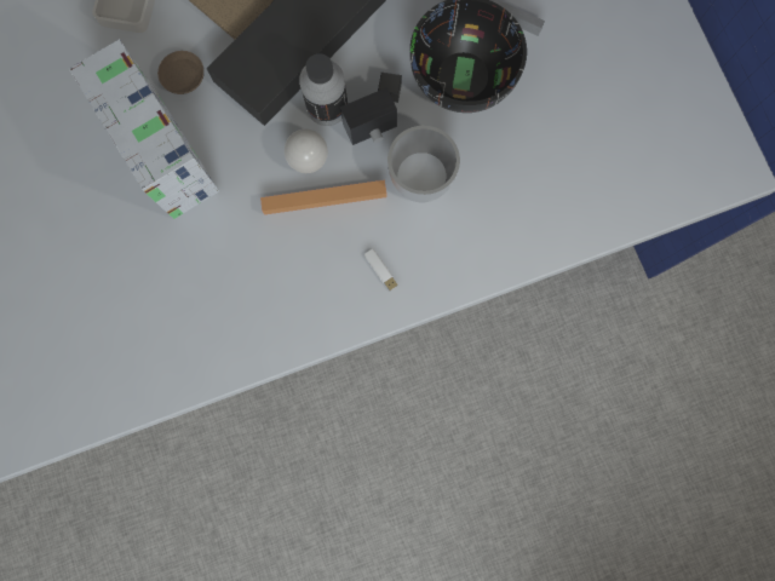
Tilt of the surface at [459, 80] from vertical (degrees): 90 deg
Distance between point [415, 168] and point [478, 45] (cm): 17.8cm
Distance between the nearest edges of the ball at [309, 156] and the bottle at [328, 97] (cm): 2.0cm
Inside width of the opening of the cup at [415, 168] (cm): 7.4cm
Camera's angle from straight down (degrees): 10 deg
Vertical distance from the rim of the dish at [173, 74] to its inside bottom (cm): 0.9cm
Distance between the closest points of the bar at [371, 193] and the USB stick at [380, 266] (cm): 6.2cm
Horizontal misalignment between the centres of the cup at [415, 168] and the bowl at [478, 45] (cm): 14.2cm
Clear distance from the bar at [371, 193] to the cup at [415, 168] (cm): 0.9cm
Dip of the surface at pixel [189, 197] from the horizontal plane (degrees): 90 deg
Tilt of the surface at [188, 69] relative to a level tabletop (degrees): 0 deg
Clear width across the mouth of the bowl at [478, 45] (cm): 12.7cm
